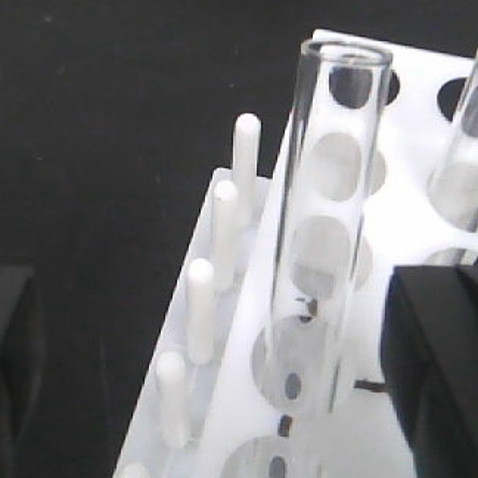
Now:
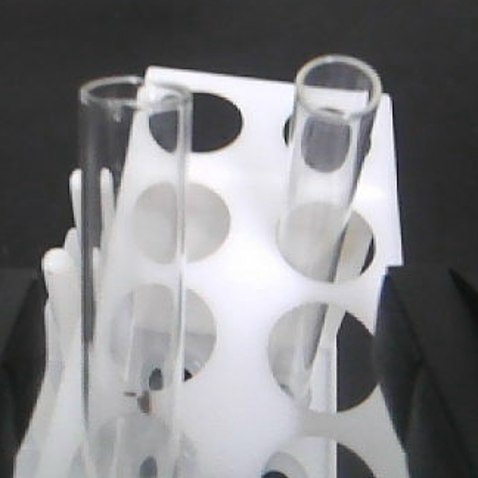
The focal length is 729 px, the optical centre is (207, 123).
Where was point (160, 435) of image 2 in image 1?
[324, 334]
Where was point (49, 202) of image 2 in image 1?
[199, 143]
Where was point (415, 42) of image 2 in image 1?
out of view
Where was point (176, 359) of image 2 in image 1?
[347, 274]
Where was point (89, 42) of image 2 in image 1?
[236, 0]
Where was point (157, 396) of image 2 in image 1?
[323, 304]
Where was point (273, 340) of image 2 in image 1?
hidden
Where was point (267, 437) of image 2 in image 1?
hidden
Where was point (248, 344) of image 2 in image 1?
hidden
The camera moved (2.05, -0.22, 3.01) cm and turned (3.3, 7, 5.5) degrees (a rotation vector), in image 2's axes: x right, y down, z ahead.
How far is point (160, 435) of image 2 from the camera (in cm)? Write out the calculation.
Match in image 1: (324, 334)
Lens distortion: small
Without the rotation = (324, 334) rotated by (-3.3, -7, -5.5) degrees = (257, 369)
Disparity in x = 257 - 160 = 97 px
Pixels from centre = 257 - 207 = 50 px
Depth = (focal length × move right - pixels from centre × move ahead) / disparity = (729 × 2.05 - 50 × 3.01) / 97 = (1494.45 - 150.5) / 97 = 1343.95 / 97 = 13.9 cm
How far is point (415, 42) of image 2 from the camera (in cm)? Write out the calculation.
Match in image 1: out of view, so can't triangulate
Depth by eye ≈ 36.5 cm
